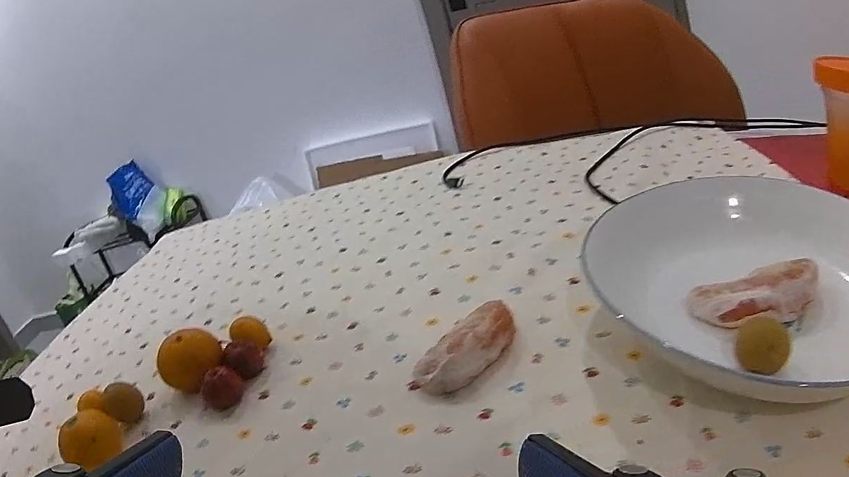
Operator: Is the shallow white ceramic bowl at pixel [650, 225] farther from the camera than the peeled pomelo wedge at pixel [750, 292], or is it the other way around?
Robot: shallow white ceramic bowl
Operator: What's the camera's distance to the loose pomelo wedge at pixel [464, 355]? Use metres. Number only.
Robot: 0.246
Operator: How wide is the loose pomelo wedge at pixel [464, 355], for grasping purposes? Use metres. Number only.
Robot: 0.027
